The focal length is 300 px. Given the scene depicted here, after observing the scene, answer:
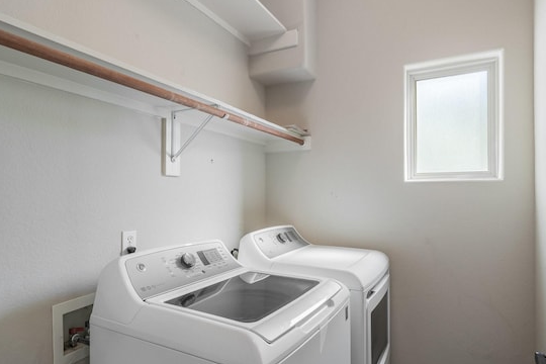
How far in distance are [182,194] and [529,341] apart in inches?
80.2

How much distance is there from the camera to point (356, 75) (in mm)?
2068

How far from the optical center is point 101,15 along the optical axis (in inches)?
48.7

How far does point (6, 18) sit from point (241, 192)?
147 cm

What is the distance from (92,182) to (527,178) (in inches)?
83.4

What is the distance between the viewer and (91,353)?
1000mm

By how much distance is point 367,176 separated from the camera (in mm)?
2000

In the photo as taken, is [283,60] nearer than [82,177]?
No

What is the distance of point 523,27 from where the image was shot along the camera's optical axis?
64.2 inches

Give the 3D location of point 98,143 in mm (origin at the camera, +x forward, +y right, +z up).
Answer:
(1210, -692, 153)

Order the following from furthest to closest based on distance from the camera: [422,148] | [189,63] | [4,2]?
[422,148]
[189,63]
[4,2]

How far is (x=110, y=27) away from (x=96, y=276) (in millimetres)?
1009

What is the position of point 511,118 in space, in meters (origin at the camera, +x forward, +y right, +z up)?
(1.64, 1.32, 0.35)

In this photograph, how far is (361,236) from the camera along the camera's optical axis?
1.99m

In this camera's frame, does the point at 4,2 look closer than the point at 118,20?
Yes

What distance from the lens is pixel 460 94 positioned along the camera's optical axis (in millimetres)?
1922

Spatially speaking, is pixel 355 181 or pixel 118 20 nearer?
pixel 118 20

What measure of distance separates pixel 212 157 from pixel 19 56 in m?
1.01

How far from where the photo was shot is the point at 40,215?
1018mm

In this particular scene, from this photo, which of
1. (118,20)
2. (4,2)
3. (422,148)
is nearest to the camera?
(4,2)

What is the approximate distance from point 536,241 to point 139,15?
2254mm

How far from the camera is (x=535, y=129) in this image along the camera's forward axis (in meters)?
1.54

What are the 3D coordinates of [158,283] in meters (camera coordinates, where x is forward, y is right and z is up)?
(1.06, -0.41, -0.36)
